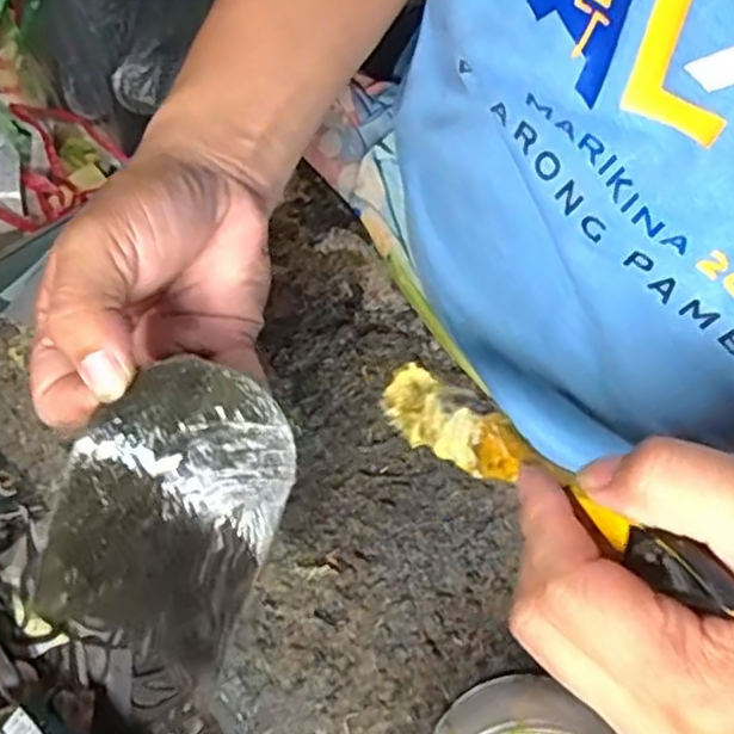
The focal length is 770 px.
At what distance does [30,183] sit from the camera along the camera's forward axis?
858mm

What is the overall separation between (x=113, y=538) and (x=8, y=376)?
226 millimetres

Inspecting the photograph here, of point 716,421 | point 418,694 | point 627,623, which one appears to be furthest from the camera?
point 418,694

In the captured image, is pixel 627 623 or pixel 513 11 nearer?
pixel 627 623

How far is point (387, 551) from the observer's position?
41.9 centimetres

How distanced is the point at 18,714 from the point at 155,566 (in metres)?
0.614

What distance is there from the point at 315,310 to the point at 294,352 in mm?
27

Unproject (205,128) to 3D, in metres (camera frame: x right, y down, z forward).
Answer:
(-0.066, -0.098, 0.313)

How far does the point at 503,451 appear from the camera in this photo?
27.3cm

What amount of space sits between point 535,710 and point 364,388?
18.0 cm

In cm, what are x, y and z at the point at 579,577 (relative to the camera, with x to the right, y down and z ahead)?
(5.9, 5.9, 21.7)

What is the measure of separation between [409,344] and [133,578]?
0.678 feet

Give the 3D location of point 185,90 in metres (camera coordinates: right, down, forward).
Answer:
(-0.075, -0.114, 0.314)

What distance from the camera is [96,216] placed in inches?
10.84

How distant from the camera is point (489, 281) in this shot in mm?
348

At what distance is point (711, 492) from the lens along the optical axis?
0.671ft

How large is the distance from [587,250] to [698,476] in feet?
0.324

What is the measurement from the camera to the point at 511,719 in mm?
351

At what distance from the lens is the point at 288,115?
1.088 ft

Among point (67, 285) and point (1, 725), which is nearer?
point (67, 285)

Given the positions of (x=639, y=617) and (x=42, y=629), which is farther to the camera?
(x=42, y=629)

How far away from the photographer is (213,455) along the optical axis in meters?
0.264

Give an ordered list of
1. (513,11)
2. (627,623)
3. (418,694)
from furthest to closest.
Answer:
(418,694)
(513,11)
(627,623)
